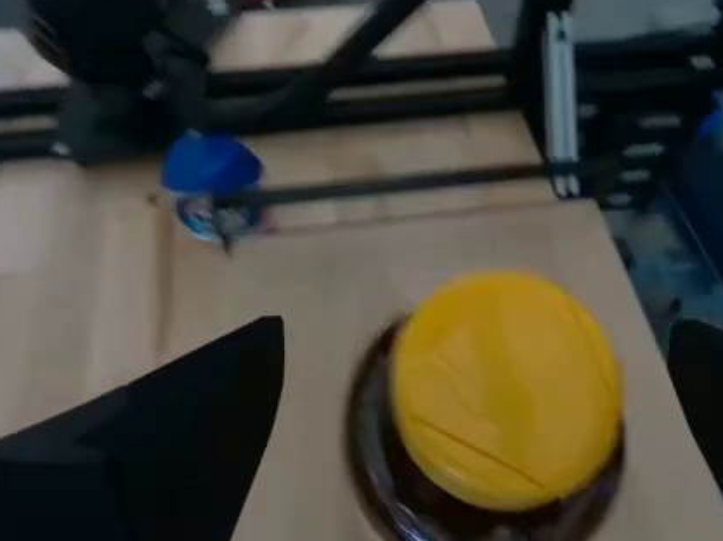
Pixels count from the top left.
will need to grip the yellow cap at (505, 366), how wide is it Approximately 4.8cm
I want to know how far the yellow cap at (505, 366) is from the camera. Approximately 11.5cm
